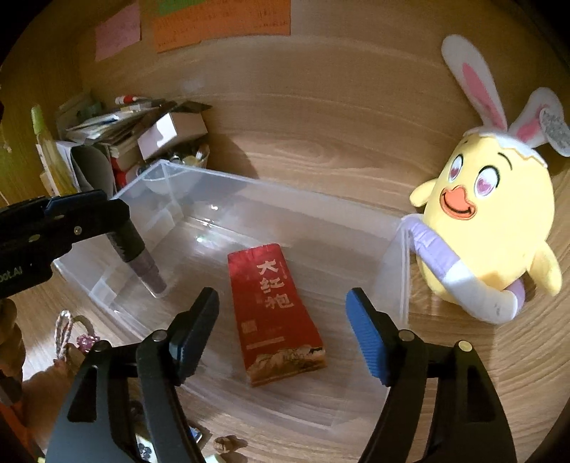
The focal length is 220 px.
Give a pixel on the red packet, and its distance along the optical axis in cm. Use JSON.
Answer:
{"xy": [276, 313], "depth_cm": 16.0}

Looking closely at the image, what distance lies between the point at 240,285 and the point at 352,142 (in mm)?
206

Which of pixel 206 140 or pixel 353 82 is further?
pixel 206 140

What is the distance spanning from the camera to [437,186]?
0.18 meters

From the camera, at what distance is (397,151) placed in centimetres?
22.6

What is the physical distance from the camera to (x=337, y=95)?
0.675ft

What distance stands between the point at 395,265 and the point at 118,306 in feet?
0.84

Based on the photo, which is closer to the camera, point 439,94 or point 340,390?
point 340,390

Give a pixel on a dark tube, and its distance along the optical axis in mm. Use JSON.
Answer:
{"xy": [143, 260], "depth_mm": 139}

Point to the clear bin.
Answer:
(150, 185)

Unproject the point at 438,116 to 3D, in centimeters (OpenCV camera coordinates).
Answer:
(18.1, -13.7, 17.5)

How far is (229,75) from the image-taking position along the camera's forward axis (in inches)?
8.54

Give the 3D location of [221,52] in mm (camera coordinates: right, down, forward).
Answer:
(-73, -229, 194)

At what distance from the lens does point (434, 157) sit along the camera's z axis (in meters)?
0.21

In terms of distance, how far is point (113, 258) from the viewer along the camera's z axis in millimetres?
174

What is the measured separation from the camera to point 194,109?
0.24 meters

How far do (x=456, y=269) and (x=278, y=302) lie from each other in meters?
0.14

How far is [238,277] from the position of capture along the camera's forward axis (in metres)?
0.19

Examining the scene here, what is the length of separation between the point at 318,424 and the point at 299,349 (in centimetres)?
6.6

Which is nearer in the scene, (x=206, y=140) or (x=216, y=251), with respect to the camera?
(x=216, y=251)
